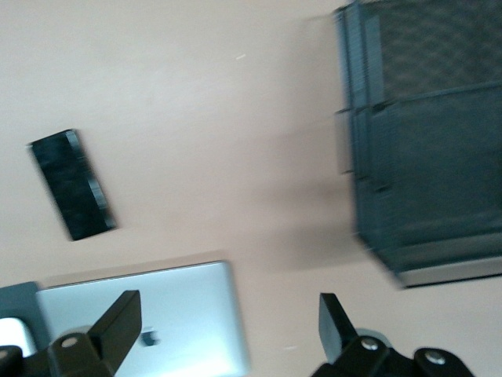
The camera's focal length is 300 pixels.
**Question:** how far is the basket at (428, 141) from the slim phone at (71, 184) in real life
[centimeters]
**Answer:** 53.2 centimeters

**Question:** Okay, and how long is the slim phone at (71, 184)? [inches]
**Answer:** 6.2 inches

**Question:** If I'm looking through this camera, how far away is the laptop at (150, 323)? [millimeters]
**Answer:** 492 millimeters

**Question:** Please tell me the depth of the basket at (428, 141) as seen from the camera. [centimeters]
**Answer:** 44.2 centimeters

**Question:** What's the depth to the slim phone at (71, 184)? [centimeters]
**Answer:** 45.0 centimeters

